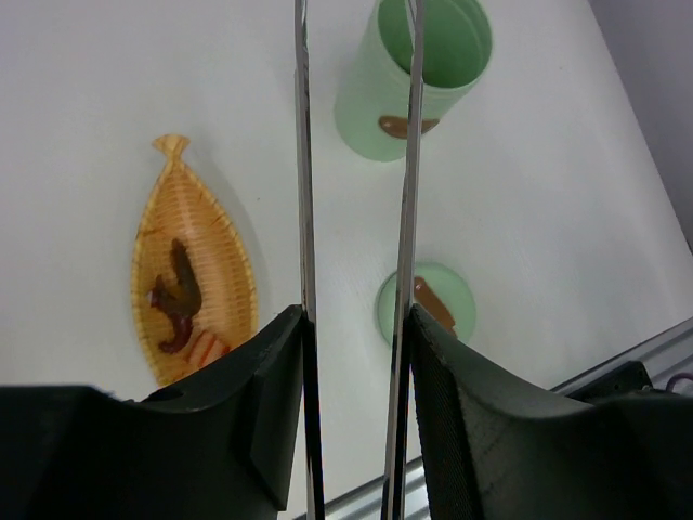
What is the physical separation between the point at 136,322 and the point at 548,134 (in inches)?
20.28

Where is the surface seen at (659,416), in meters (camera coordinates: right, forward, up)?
(0.024, 0.032, -0.012)

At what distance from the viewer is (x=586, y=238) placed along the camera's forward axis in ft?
1.73

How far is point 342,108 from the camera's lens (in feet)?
1.43

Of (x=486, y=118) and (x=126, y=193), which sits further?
(x=486, y=118)

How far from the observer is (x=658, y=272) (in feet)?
1.79

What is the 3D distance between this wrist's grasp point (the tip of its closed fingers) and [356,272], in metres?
0.30

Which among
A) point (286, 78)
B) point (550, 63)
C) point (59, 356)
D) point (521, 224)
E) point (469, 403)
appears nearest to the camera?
point (469, 403)

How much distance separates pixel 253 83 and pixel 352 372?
12.76 inches

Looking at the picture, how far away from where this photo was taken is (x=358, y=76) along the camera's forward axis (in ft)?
1.22

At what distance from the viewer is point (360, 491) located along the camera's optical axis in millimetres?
425

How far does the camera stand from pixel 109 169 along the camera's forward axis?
409 millimetres

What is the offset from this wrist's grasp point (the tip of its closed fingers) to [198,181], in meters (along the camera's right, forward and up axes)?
(-0.141, 0.235, 0.091)

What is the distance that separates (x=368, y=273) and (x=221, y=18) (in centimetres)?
31.9

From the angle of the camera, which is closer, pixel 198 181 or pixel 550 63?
pixel 198 181

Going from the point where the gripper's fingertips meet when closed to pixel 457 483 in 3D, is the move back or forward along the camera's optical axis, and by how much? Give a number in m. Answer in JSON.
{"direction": "back", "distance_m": 0.074}

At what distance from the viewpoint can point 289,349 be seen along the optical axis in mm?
114

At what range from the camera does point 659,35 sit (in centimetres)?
55.5

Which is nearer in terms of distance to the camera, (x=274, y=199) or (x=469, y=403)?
(x=469, y=403)

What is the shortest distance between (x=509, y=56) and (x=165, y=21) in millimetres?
409

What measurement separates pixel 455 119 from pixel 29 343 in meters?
0.50

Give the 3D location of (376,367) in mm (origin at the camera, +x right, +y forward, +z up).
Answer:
(25, 444, -112)

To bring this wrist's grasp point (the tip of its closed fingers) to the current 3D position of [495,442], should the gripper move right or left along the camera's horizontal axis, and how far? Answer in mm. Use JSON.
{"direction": "right", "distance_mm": 18}

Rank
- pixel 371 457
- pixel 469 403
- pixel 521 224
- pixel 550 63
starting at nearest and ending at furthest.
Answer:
pixel 469 403
pixel 371 457
pixel 521 224
pixel 550 63

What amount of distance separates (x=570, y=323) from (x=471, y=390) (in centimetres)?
49.6

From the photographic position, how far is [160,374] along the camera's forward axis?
36.6cm

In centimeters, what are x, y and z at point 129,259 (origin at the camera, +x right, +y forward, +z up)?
(-21.4, 40.3, 0.1)
